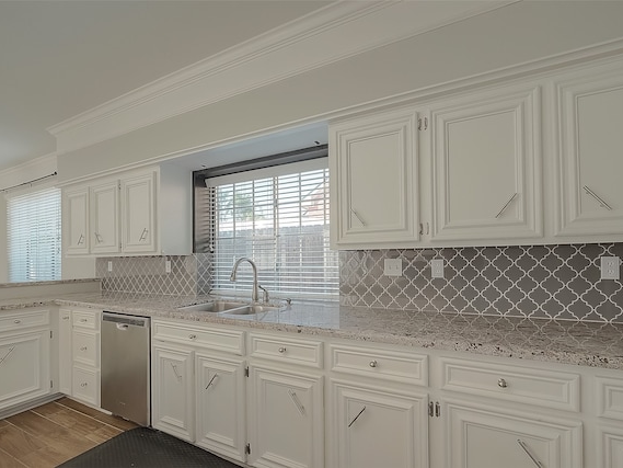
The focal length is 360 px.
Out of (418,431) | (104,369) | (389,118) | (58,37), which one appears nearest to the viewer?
(418,431)

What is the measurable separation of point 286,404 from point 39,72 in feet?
9.86

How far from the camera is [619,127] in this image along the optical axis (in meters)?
1.47

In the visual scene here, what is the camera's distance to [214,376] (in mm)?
2310

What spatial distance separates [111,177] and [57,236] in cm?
247

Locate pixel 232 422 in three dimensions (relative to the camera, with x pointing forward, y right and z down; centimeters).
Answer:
(223, -48, 115)

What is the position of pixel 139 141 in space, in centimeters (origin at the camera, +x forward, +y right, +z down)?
(330, -153, -82)

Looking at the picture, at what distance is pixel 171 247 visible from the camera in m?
3.27

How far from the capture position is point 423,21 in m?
1.89

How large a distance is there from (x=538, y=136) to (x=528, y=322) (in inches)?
36.2

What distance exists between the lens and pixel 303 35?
2.25m

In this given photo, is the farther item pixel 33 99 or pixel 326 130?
pixel 33 99

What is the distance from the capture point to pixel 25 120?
380cm

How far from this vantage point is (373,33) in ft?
6.69

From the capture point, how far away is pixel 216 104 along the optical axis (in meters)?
2.75

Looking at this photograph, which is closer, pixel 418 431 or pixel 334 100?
pixel 418 431

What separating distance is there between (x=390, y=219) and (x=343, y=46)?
107 cm

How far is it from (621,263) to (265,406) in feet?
6.52

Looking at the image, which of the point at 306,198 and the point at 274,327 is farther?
the point at 306,198

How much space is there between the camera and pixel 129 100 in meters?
3.26

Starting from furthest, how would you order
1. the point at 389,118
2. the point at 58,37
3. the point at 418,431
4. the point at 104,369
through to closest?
1. the point at 104,369
2. the point at 58,37
3. the point at 389,118
4. the point at 418,431

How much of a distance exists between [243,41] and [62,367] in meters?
3.25

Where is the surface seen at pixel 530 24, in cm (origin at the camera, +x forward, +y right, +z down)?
(163, 100, -95)
